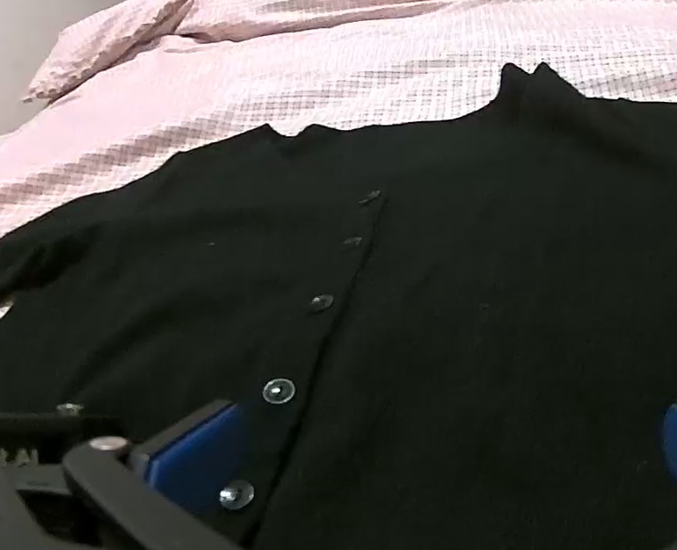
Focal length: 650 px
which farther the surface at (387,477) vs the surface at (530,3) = The surface at (530,3)
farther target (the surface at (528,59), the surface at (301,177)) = The surface at (528,59)
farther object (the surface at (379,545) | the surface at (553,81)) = The surface at (553,81)
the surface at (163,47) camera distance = 1142 millimetres
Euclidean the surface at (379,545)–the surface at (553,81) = 348 millimetres
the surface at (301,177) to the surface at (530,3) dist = 601 millimetres
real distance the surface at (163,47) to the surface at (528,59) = 806 millimetres
